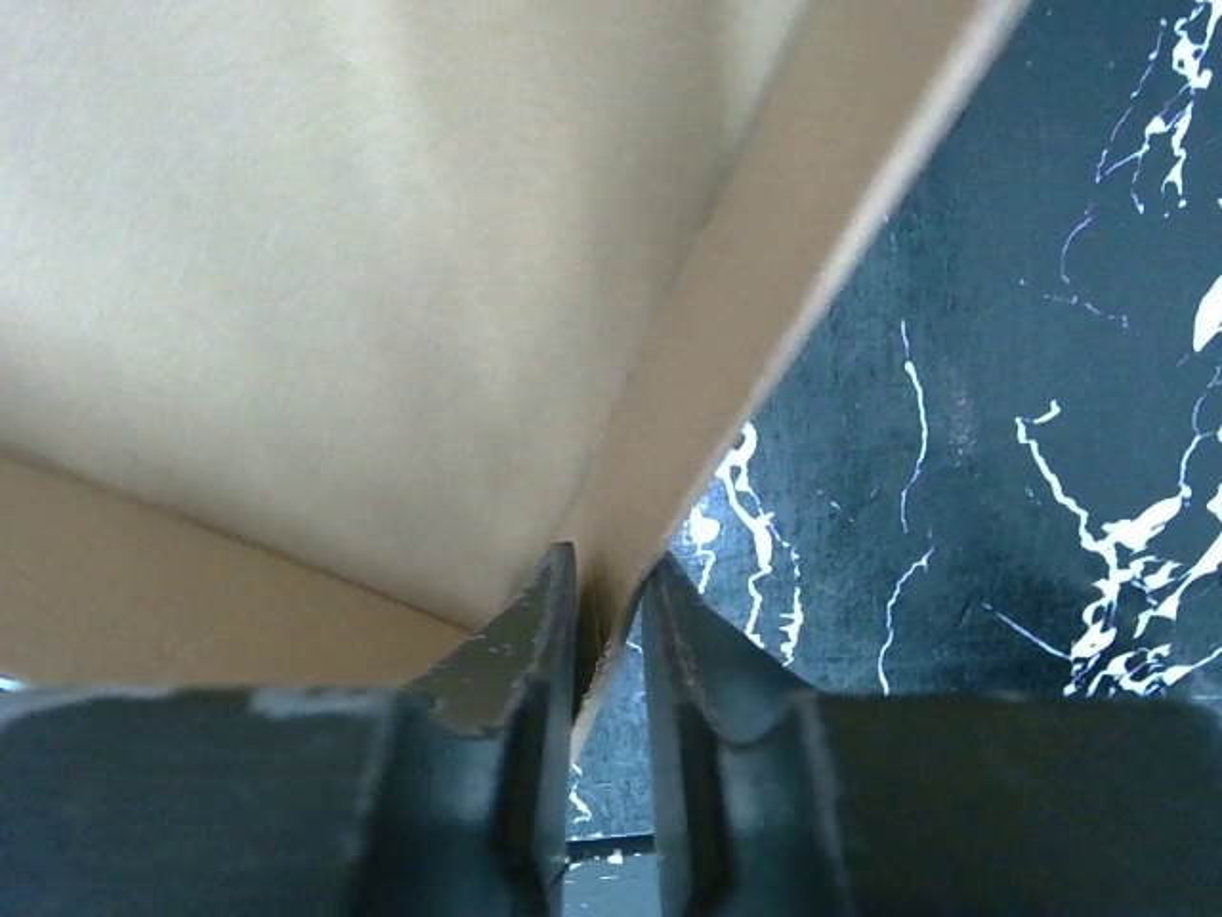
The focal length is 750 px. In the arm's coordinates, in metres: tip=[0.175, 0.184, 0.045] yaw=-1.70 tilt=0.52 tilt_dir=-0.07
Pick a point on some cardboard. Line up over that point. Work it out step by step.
Cardboard: at (405, 295)
Where the gripper would land: (609, 564)
Gap right in the picture: about -0.046 m
Gap up in the picture: about 0.049 m
Picture right, in the arm's axes = (cos(yaw), sin(yaw)) = (cos(-1.70), sin(-1.70)) = (-0.129, -0.992)
Picture up, in the arm's axes = (-sin(yaw), cos(yaw)) = (0.992, -0.129)
Move = gap right * picture right + gap up * picture up = -0.046 * (-0.129, -0.992) + 0.049 * (0.992, -0.129) = (0.055, 0.039) m
New position = tip + move = (0.175, 0.184) + (0.055, 0.039) = (0.230, 0.223) m
Length of the move = sqrt(0.055^2 + 0.039^2) = 0.067 m
Lined up before moving (within 0.02 m)? 0.067 >= 0.02, so no
